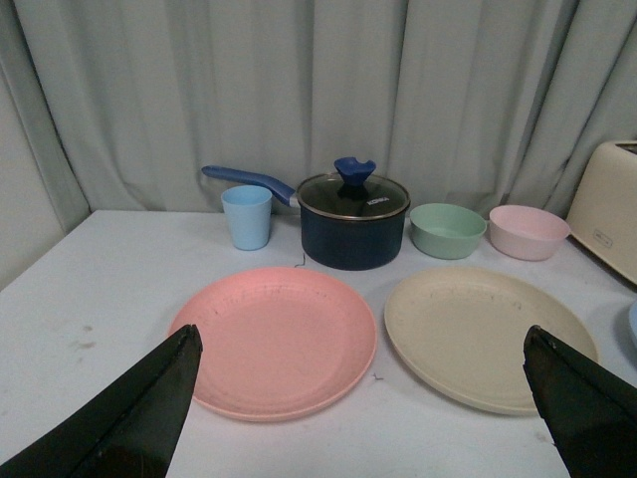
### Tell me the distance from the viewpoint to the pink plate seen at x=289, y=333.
46.1 centimetres

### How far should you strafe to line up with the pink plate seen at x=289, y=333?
left by 4.2 centimetres

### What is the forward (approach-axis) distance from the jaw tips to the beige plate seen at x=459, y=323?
29.0 centimetres

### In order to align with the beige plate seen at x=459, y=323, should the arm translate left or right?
right

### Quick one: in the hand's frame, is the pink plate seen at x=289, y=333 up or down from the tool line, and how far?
down by 25.0 centimetres

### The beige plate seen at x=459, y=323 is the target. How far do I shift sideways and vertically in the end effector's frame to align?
right by 16.2 centimetres, then down by 25.3 centimetres

